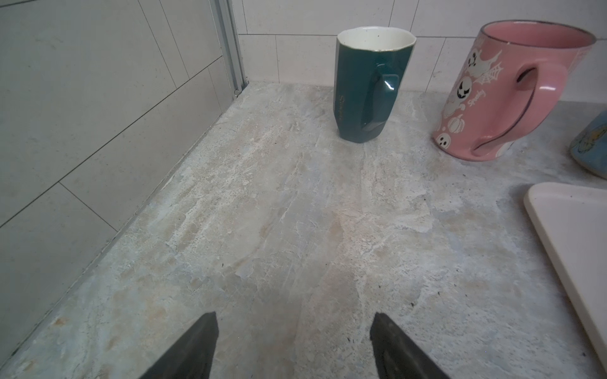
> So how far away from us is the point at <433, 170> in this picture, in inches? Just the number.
10.4
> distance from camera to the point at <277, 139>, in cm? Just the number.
32.3
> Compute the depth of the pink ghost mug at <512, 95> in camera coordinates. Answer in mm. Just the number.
203
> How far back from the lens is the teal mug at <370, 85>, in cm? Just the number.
23.1
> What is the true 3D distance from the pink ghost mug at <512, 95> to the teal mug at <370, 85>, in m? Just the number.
0.131
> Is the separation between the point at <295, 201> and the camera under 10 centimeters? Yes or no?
No.
